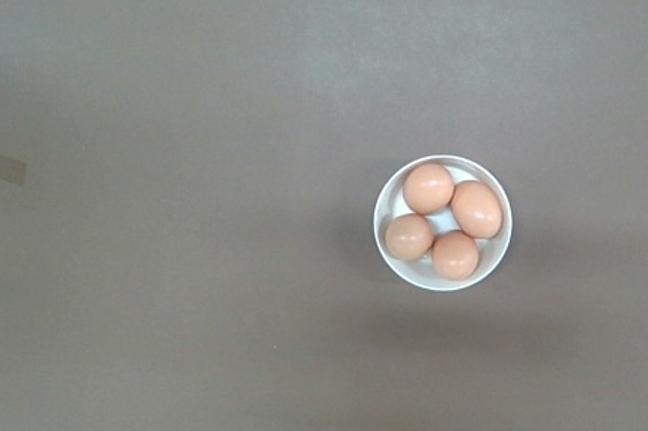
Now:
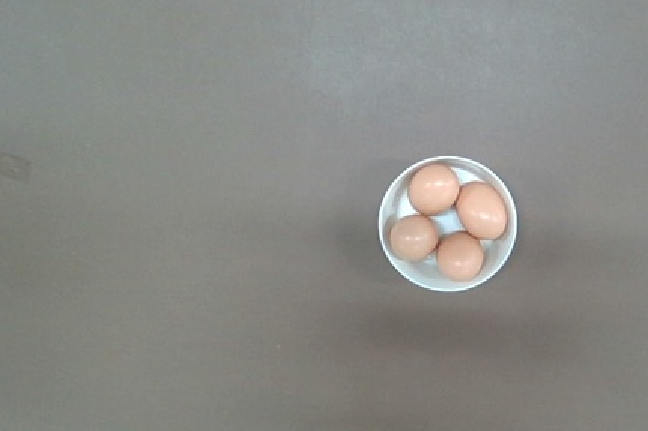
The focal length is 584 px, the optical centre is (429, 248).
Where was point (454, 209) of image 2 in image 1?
[449, 208]
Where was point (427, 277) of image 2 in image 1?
[423, 276]
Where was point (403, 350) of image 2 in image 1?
[400, 350]
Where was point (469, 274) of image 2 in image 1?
[465, 272]
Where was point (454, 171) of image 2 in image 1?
[449, 170]
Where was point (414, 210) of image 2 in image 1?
[409, 210]
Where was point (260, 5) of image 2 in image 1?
[254, 5]
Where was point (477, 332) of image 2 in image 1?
[473, 331]
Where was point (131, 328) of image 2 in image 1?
[128, 329]
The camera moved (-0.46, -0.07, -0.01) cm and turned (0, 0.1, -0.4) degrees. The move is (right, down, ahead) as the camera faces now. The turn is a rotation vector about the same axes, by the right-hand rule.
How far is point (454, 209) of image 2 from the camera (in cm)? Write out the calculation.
Same point in image 1: (449, 208)
Lens distortion: small
Without the rotation = (449, 208) rotated by (0, -0.1, 0.4) degrees = (448, 208)
Parallax in x = 448 - 454 = -6 px, too small to triangulate
Depth by eye ≈ 52.8 cm
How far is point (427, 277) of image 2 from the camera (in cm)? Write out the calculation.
Same point in image 1: (423, 276)
Lens distortion: small
Without the rotation = (423, 276) rotated by (0, -0.1, 0.4) degrees = (422, 276)
Parallax in x = 422 - 427 = -5 px, too small to triangulate
Depth by eye ≈ 52.2 cm
